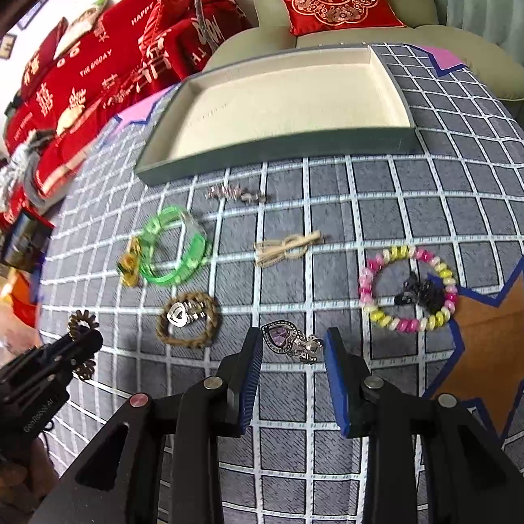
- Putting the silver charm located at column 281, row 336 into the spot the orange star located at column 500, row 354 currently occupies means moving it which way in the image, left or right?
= right
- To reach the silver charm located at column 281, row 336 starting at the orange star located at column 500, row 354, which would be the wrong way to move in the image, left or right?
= right
